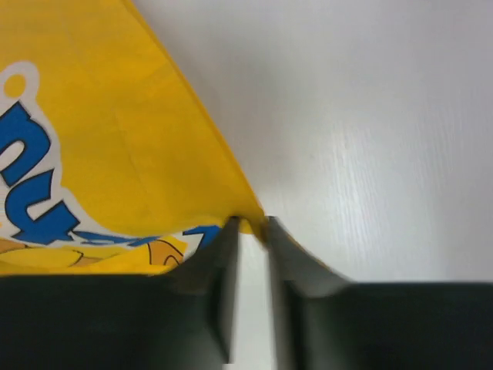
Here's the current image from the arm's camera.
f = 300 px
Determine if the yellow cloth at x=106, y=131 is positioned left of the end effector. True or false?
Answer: true
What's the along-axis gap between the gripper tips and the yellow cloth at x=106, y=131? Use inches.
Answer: 3
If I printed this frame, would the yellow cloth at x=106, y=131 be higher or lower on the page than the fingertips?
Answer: higher
